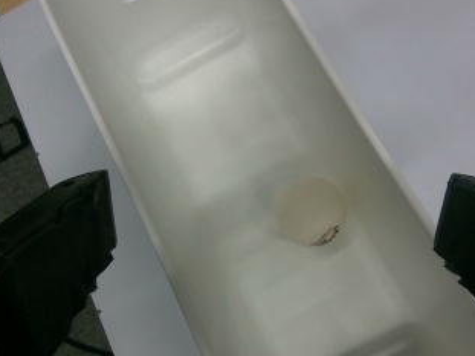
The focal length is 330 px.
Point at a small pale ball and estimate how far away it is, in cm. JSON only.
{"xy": [310, 211], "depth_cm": 20.8}
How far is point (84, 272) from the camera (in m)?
0.074
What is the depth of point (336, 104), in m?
0.140
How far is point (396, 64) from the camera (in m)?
0.220
